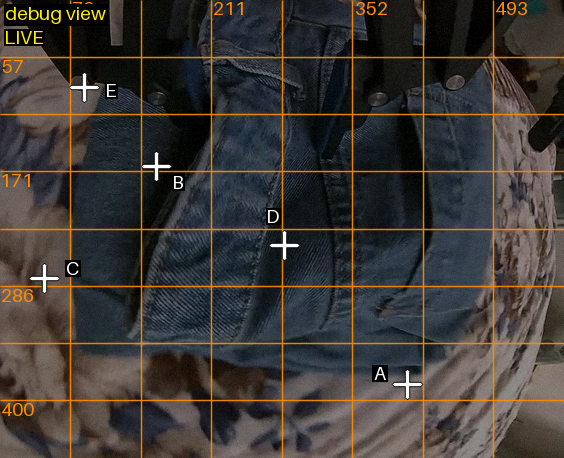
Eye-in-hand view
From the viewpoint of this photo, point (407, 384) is 191 mm away.
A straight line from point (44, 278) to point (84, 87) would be 108 mm long.
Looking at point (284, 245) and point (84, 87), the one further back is point (284, 245).
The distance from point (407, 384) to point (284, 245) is 198 mm.
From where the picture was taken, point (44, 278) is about 102 mm away.
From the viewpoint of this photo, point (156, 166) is 96 mm away.
